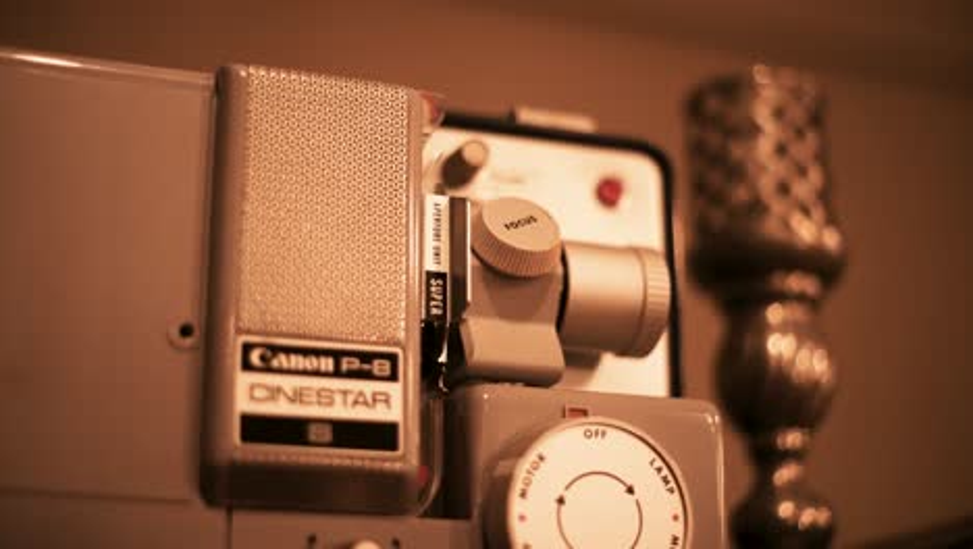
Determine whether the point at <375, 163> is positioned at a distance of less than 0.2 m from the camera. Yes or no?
no

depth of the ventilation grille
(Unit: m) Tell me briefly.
The ventilation grille is at a depth of 0.551 m.

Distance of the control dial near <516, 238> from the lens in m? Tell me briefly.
From where the picture was taken, the control dial near <516, 238> is about 0.584 m away.

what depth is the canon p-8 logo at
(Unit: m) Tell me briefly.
The z-distance from the camera to the canon p-8 logo is 0.539 m.

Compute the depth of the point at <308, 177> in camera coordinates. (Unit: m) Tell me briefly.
The point at <308, 177> appears at a camera distance of 0.552 m.

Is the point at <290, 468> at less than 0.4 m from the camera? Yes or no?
no

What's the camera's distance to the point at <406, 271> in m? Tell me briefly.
Along the camera's viewing axis, the point at <406, 271> is 0.555 m out.

